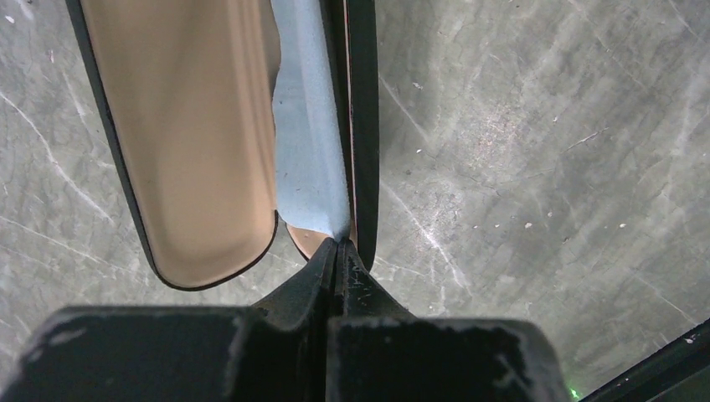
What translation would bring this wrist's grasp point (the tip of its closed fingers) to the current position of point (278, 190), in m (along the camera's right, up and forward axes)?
(-0.028, 0.023, 0.014)

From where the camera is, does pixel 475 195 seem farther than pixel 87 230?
No

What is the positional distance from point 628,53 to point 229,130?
166 mm

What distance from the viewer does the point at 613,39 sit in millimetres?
142

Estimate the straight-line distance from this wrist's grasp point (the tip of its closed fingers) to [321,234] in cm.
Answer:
1.4

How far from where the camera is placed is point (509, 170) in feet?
0.556

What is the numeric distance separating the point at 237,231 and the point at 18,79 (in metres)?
0.129

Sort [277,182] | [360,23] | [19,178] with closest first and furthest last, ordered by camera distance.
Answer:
[360,23] → [277,182] → [19,178]

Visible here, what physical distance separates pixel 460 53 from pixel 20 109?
214 millimetres

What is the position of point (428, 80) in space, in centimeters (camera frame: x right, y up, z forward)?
(3.2, 5.3, 15.6)

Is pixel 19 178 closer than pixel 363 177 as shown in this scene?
No

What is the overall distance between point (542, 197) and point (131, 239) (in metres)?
0.225

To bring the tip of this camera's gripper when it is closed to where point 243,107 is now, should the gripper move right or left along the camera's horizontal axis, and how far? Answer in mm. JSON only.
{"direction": "left", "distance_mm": 41}

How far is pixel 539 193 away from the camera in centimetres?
17.3

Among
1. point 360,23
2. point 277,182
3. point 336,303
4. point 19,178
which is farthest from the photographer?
point 19,178

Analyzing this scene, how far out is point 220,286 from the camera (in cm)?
21.8

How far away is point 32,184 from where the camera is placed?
0.652ft

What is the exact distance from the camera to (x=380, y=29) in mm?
149

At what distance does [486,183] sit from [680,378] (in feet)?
0.553

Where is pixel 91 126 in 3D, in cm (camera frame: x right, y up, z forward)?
(-13.2, 3.9, 18.0)

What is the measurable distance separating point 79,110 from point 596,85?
23.9 centimetres

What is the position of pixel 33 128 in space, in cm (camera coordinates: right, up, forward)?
(-16.5, 3.8, 18.4)

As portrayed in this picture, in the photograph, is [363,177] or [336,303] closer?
[336,303]

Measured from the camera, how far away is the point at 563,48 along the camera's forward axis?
145 millimetres

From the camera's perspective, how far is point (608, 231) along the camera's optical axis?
17.8cm

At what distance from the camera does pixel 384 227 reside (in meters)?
0.189

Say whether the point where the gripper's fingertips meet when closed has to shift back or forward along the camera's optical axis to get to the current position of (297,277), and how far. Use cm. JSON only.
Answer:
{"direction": "back", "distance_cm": 4.8}
